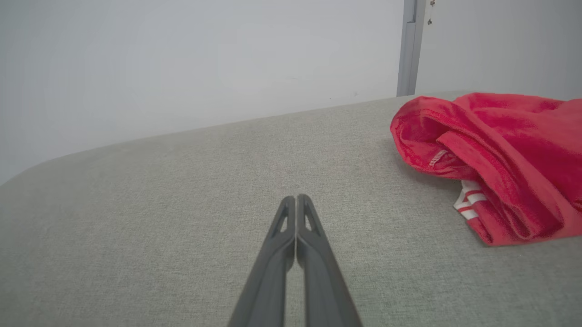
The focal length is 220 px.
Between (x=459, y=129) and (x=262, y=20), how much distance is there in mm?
490

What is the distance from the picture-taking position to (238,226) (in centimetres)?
21.9

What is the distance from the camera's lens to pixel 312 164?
27.3cm

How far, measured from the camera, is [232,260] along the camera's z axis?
193mm

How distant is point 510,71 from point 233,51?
2.555ft

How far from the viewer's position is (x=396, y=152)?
264 mm

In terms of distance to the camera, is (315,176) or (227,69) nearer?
(315,176)

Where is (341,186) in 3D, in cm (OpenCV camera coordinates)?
(5.3, 2.5, 23.5)

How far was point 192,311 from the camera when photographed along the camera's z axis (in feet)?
0.556

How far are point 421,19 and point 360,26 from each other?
181 millimetres

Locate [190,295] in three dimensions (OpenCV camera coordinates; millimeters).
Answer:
(-81, 107, 178)

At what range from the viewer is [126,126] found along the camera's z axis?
25.52 inches

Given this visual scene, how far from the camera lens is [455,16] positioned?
0.547 metres

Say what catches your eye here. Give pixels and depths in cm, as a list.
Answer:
- crumpled red jersey (500, 149): 15.6 cm

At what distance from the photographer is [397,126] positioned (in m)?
0.244

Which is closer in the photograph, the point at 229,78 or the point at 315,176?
the point at 315,176

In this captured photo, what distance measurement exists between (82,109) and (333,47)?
0.713 meters

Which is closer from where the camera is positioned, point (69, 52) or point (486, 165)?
point (486, 165)
